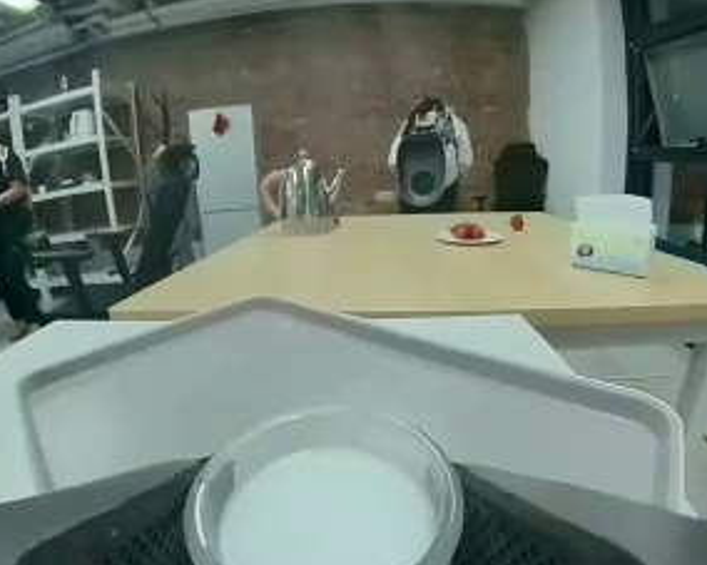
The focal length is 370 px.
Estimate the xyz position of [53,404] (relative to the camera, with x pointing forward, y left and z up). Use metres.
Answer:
(0.228, 0.225, -0.093)

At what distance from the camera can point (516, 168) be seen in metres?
3.192

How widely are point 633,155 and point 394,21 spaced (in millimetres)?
2359

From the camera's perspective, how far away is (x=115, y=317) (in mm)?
488

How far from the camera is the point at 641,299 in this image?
0.456 meters

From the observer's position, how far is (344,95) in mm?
3290

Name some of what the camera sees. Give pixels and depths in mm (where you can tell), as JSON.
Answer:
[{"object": "cup", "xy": [322, 536]}, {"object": "tray", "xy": [280, 364], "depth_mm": 293}]

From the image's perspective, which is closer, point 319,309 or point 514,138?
point 319,309

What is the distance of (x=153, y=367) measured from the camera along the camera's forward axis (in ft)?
0.950

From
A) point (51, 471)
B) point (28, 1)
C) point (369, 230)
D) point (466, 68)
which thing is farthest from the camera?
point (466, 68)

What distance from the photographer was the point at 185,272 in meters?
0.698

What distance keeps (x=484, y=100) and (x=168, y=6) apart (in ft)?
9.881

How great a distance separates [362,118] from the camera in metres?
3.351

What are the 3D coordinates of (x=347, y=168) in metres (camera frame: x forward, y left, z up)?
(3.489, 0.054, 1.091)

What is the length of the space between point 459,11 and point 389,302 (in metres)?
3.769

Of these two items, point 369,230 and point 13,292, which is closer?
point 369,230

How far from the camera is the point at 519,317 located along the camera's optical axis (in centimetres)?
41.0

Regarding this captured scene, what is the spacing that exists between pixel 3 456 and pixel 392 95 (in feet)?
12.048
